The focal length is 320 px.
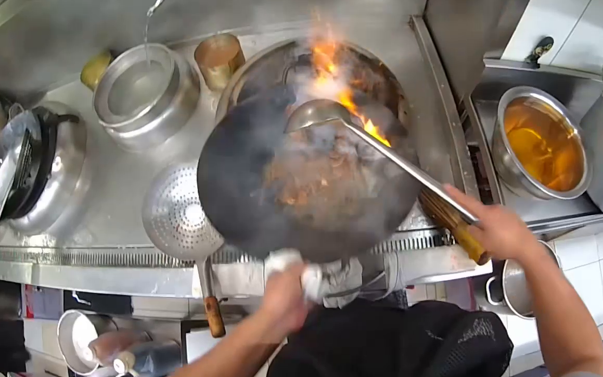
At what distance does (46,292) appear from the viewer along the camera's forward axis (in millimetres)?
1423

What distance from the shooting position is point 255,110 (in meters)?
0.725

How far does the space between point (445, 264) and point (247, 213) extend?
1.563ft

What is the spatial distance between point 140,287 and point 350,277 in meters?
0.554

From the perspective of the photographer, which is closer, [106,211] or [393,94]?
[393,94]

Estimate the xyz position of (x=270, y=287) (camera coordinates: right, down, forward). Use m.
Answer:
(-0.044, 0.141, 0.441)

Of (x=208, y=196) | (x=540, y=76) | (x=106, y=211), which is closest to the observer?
(x=208, y=196)

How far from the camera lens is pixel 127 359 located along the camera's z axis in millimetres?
513

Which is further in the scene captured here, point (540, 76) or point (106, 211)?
point (106, 211)

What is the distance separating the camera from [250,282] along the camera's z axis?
0.723m

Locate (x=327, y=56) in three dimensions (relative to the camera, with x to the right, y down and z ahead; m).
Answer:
(0.054, -0.275, 0.624)

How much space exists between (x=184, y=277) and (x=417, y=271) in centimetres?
57.3

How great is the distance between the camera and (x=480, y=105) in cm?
78.0

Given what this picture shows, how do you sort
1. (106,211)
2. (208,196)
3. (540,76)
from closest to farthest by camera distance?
(208,196), (540,76), (106,211)

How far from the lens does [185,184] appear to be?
831 millimetres

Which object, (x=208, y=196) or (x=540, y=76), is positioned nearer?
(x=208, y=196)

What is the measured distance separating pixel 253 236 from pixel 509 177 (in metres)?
0.586

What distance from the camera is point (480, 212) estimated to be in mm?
442

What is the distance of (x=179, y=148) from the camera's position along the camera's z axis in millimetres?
974

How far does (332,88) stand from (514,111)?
44.5 cm

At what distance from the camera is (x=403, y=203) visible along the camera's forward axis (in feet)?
1.835

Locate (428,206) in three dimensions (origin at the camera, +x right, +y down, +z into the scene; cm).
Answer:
(32.9, 4.5, 78.2)

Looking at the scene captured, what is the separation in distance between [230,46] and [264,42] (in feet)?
0.525
